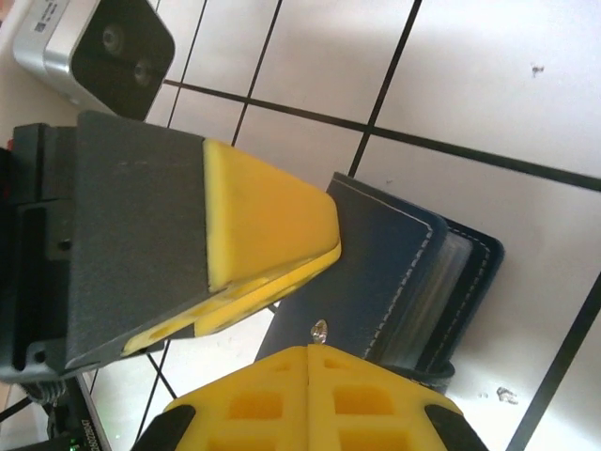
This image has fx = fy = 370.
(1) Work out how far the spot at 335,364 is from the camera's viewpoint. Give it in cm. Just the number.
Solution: 7.9
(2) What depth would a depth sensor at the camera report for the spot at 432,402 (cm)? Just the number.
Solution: 6.3
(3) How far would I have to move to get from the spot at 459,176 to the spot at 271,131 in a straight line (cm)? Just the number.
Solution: 11.4
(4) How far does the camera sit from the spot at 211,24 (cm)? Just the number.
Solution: 27.8
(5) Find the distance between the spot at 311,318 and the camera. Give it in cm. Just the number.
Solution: 12.6
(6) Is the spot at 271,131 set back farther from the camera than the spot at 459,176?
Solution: yes
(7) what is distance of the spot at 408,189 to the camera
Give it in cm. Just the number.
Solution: 15.0
